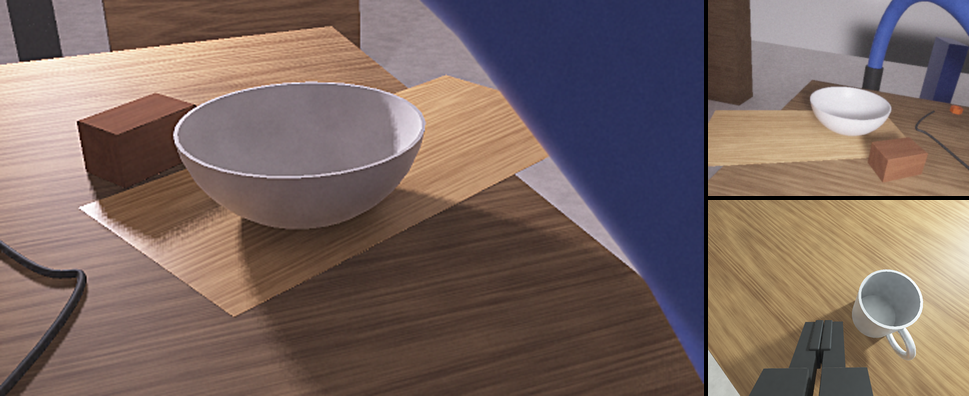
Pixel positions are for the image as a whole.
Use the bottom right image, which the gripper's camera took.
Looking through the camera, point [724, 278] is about 27.0 cm away.
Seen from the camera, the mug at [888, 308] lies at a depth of 24.8 cm.
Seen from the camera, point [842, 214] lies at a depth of 33.4 cm.
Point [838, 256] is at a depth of 29.2 cm.
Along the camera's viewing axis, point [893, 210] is 34.0 cm out.
